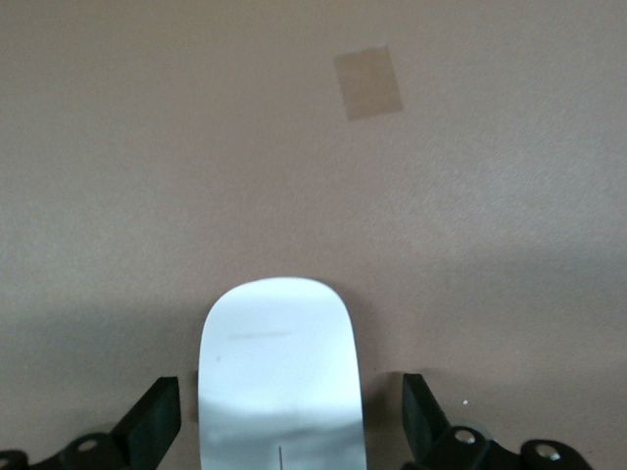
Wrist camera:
distance the surface at (403, 268) and the surface at (69, 452)
12.3 centimeters.
What's the z-distance of the surface at (491, 244) from the camera?
15.4 centimeters.
How far is the surface at (227, 67) from the surface at (491, 244)?
13.4 centimeters.
What is the depth value of the surface at (462, 405)?
14.9 centimeters.
